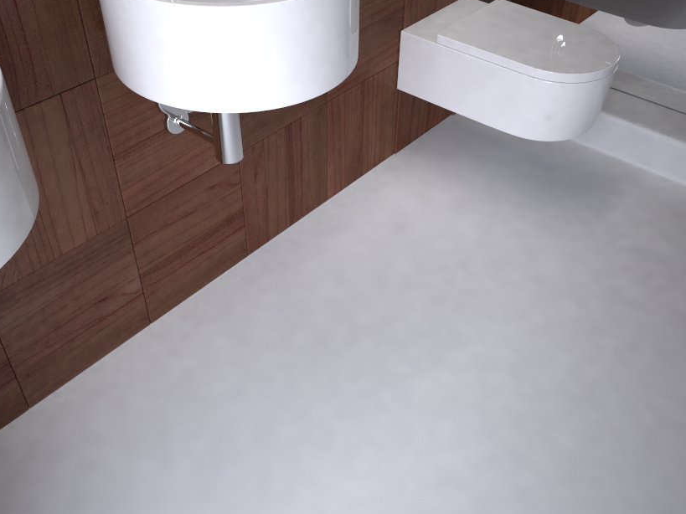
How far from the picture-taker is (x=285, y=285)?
1854 millimetres

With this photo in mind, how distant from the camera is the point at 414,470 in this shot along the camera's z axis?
1.47 meters

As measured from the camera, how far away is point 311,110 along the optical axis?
187 centimetres

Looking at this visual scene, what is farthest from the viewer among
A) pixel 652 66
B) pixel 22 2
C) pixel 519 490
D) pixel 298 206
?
pixel 652 66

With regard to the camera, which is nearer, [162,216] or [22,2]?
[22,2]

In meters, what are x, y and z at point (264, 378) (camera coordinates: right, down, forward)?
(-0.17, 0.27, 1.63)

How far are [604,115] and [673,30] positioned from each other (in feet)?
1.00

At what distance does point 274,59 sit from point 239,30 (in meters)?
0.07

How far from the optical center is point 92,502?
141 centimetres

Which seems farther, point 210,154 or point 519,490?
point 210,154

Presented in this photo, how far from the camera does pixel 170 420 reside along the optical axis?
1550mm

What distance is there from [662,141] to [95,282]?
1.64 m

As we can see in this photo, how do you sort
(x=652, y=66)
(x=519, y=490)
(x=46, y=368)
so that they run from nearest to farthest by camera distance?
(x=519, y=490) < (x=46, y=368) < (x=652, y=66)

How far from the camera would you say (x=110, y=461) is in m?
1.48

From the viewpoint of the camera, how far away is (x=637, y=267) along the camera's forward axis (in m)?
1.92

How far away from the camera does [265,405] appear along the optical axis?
1581mm

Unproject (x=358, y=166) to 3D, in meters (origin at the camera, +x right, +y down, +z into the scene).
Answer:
(0.04, -0.27, 2.17)

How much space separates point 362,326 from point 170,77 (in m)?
0.84

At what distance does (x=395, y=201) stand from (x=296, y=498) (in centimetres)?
97

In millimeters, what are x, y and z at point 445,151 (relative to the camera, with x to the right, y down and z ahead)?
(321, -333, 2319)

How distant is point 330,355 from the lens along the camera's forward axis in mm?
1687

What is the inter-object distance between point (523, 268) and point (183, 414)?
3.03 ft

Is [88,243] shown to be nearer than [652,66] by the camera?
Yes
